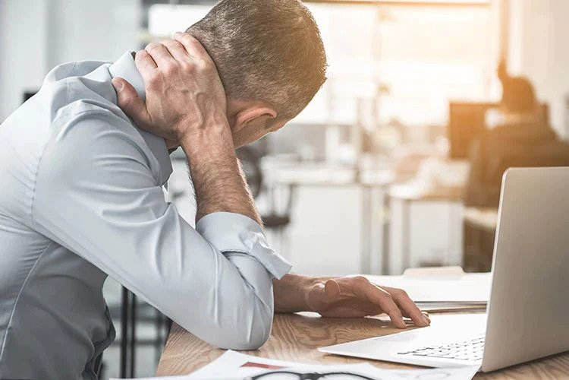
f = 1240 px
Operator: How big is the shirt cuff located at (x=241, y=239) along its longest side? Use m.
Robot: About 0.13 m
